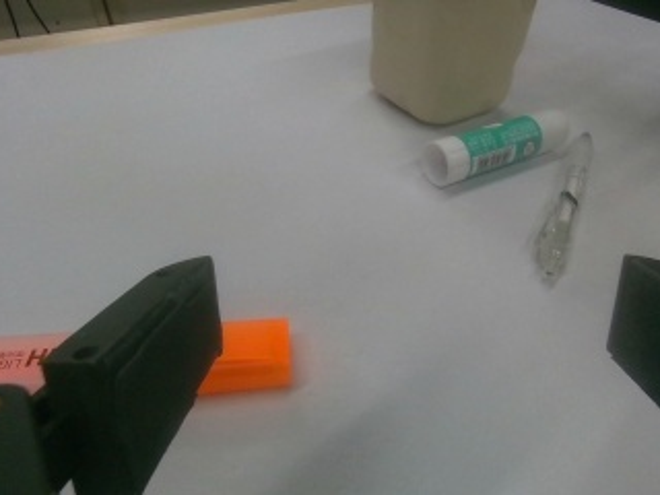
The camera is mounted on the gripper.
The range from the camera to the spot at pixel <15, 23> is 46.6 in.
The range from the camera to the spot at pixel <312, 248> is 8.4 in.
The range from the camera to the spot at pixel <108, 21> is 53.1 in.
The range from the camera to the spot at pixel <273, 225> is 8.9 in.
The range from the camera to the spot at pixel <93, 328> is 2.7 in.
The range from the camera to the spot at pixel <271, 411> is 6.2 in.
